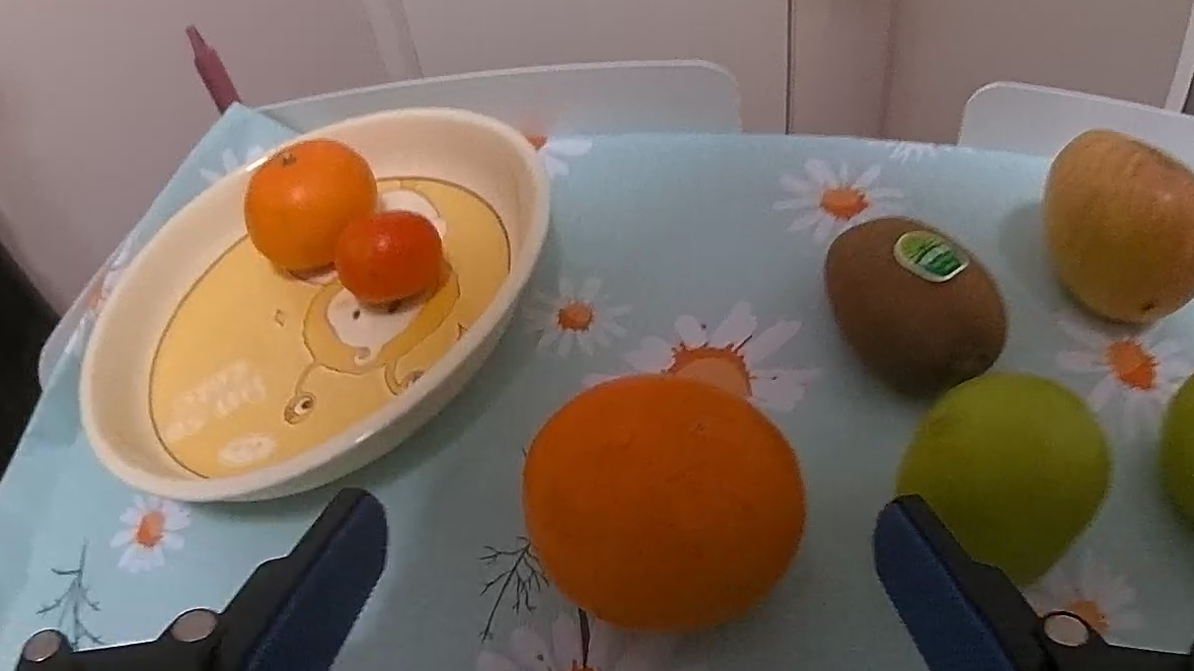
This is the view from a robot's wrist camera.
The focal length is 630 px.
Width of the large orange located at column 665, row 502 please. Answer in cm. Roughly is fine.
6
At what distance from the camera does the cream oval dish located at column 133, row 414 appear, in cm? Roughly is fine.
18
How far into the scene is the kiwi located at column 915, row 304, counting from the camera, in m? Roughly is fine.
0.15
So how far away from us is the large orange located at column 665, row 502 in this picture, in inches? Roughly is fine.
4
